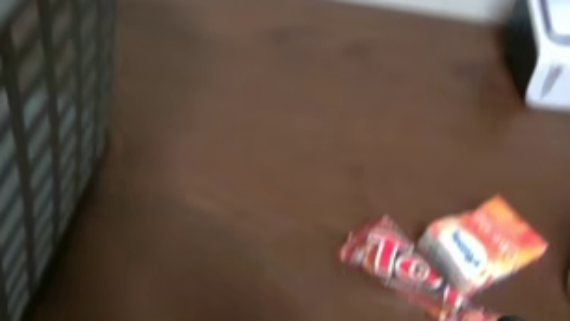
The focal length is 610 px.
> Now determine: pixel (290, 134) or pixel (409, 277), which is farther from the camera?
Pixel (290, 134).
> Tell me how far into the scene pixel (331, 112) sits, measured from the camera. Roughly is fine.
0.58 metres.
> Find the distance between pixel (186, 162) and the camera. Roughly is fine.
0.50 metres.
> farther from camera: pixel (387, 310) than pixel (75, 75)?
Yep.
> Compute the depth of pixel (283, 262) in camera coordinates. Roughly is fine.
0.45 metres.
> what's the real distance pixel (283, 262) to pixel (387, 310)
Roughly is fine.
0.08 metres.
